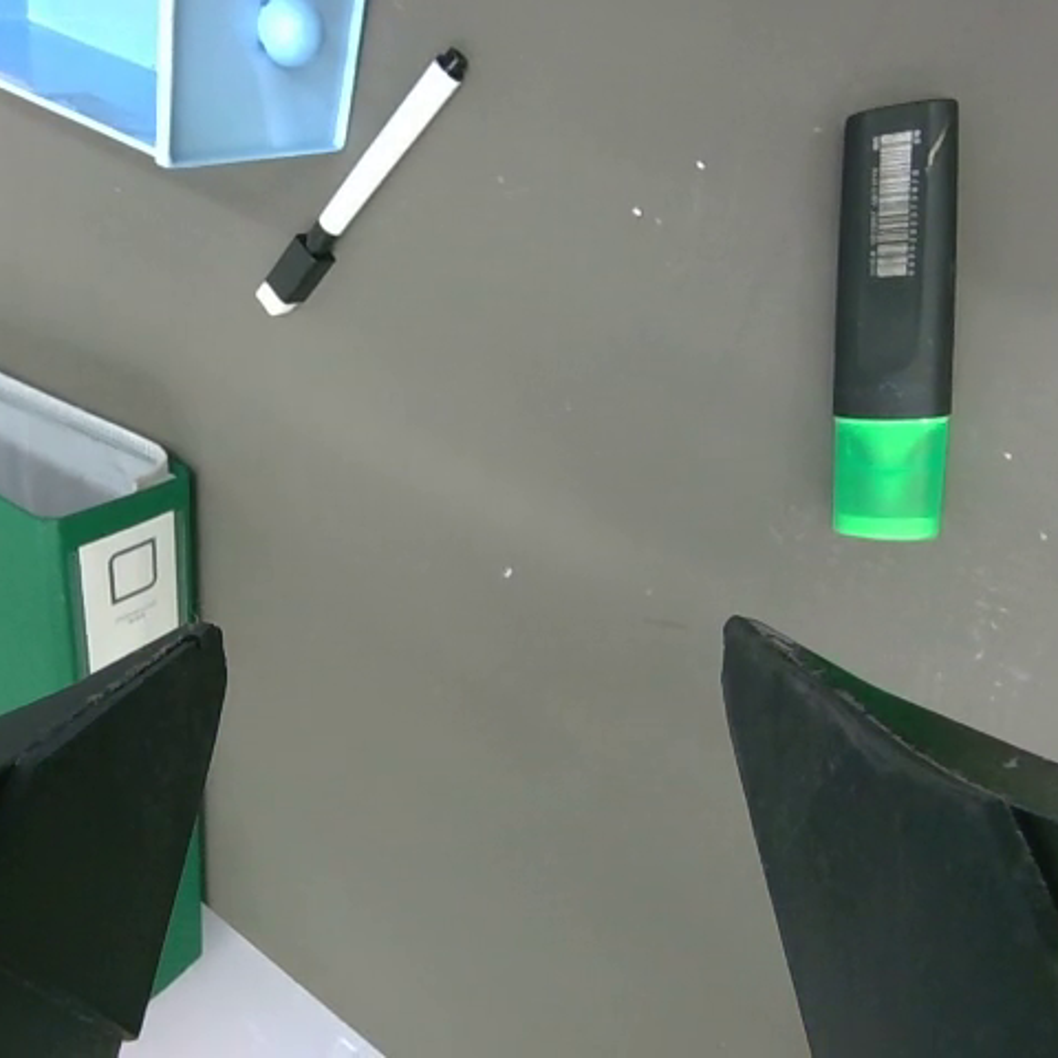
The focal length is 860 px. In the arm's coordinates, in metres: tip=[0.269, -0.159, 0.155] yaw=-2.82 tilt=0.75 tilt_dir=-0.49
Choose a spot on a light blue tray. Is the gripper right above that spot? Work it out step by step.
Light blue tray: at (175, 78)
Where the gripper would land: (724, 459)
Error right in the image ≈ -0.128 m
Error up in the image ≈ 0.104 m
Image right, in the arm's axes = (cos(yaw), sin(yaw)) = (cos(-2.82), sin(-2.82)) = (-0.949, -0.316)
Image up, in the arm's axes = (-sin(yaw), cos(yaw)) = (0.316, -0.949)
Move = error right × image right + error up × image up = -0.128 × (-0.949, -0.316) + 0.104 × (0.316, -0.949) = (0.154, -0.058) m
New position = tip + move = (0.269, -0.159) + (0.154, -0.058) = (0.423, -0.217) m
Distance to move = √(0.154² + (-0.058)²) = 0.165 m
Lined up (within 0.02 m)? 0.165 ≥ 0.02, so no
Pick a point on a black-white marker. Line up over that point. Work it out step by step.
Black-white marker: at (307, 258)
Where the gripper would land: (724, 459)
Error right in the image ≈ -0.146 m
Error up in the image ≈ 0.055 m
Image right, in the arm's axes = (cos(yaw), sin(yaw)) = (cos(-2.82), sin(-2.82)) = (-0.949, -0.316)
Image up, in the arm's axes = (-sin(yaw), cos(yaw)) = (0.316, -0.949)
Move = error right × image right + error up × image up = -0.146 × (-0.949, -0.316) + 0.055 × (0.316, -0.949) = (0.156, -0.006) m
New position = tip + move = (0.269, -0.159) + (0.156, -0.006) = (0.425, -0.165) m
Distance to move = √(0.156² + (-0.006)²) = 0.156 m
Lined up before moving (within 0.02 m)? 0.156 ≥ 0.02, so no
